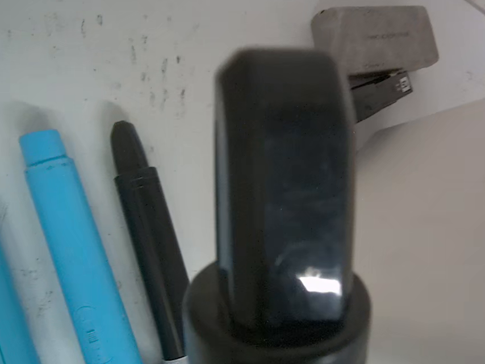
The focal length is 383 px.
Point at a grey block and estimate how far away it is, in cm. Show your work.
Pixel: (374, 33)
Opposite edges: (371, 7), (377, 71)
Span in pixels = √((377 − 371)² + (71 − 7)²) = 64 px
Physical span ≈ 6.6 cm
Distance from the camera = focal length × physical span / span in pixels = 383 × 6.6 / 64 = 39.5 cm
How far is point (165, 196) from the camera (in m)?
0.297
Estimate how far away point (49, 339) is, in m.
0.270
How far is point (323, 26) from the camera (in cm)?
38.3
